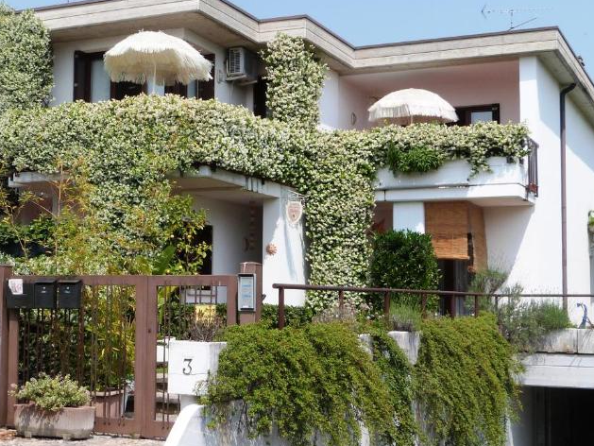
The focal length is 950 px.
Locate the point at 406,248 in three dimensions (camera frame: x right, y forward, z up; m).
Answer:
(2.30, 20.35, -0.53)

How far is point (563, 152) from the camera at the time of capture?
24.6m

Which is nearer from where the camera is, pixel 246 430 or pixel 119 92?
pixel 246 430

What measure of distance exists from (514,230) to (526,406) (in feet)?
13.4

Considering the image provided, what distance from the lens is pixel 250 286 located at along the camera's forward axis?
33.8 feet

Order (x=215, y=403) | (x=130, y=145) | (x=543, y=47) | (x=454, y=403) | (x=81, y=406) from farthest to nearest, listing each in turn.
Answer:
(x=543, y=47) > (x=130, y=145) > (x=454, y=403) > (x=81, y=406) > (x=215, y=403)

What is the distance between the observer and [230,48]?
71.5ft

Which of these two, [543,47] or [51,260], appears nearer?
[51,260]

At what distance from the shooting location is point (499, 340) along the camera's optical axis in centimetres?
1704

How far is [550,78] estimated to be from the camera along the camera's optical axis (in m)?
23.4

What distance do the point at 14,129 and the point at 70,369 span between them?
864 cm

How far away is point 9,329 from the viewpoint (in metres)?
12.0

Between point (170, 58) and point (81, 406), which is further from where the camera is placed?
point (170, 58)

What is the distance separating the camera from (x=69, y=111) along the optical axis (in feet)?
61.5

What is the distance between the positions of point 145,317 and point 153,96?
825 cm

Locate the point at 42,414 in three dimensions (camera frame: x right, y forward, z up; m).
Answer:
(-3.03, 11.21, -2.28)

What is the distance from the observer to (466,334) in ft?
49.8

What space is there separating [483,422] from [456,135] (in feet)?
25.9

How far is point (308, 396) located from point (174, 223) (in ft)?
27.3

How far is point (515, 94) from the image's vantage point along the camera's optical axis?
24.5m

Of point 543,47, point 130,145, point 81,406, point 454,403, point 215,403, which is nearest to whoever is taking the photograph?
point 215,403

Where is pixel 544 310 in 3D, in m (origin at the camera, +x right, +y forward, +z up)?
(4.70, 18.60, -1.66)

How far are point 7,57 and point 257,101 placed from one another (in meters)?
5.91
